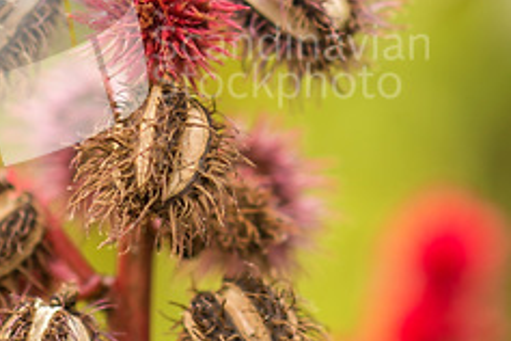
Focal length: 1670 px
How much distance separates the camera from the seed pod cluster at (158, 171)? Answer in a sentence. Answer: The seed pod cluster at (158, 171) sits about 22.8cm away.
Please report the distance between the lens and the cluster of bolls at (197, 5). Answer in a sentence. Answer: The depth is 24.0cm.
Guess how far the point at (126, 212) is from the lens. Answer in a sentence. Answer: That's 23.0cm.
How far off is the cluster of bolls at (197, 5) from the seed pod cluster at (158, 171)? Tell me briefly. Answer: ~2.7cm
Find the depth of the point at (113, 65). Tell me briefly. Answer: 24.1cm or so.
Depth to the point at (270, 14), please. Tell me briefly. Answer: Depth: 24.9cm.
depth of the point at (136, 268)
Tell me briefly. Answer: Depth: 25.2cm.
